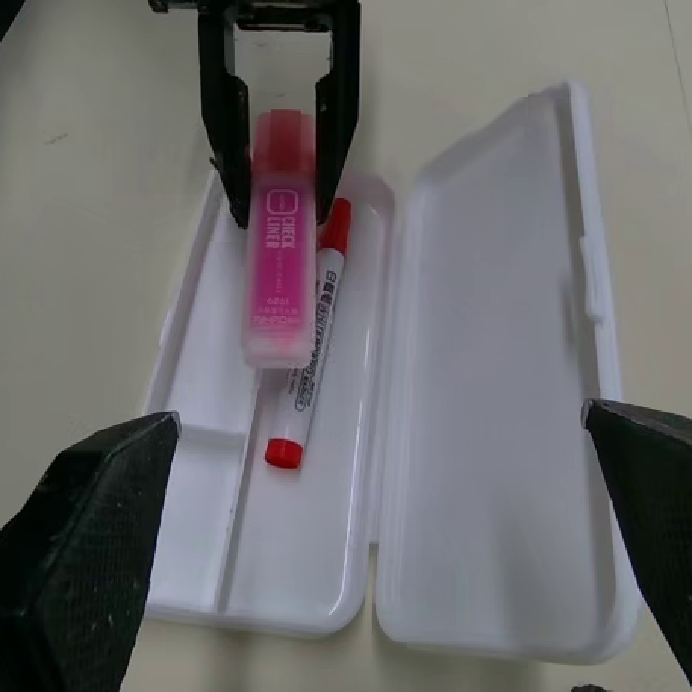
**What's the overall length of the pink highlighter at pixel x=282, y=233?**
11 centimetres

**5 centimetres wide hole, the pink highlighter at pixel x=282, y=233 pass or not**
Yes

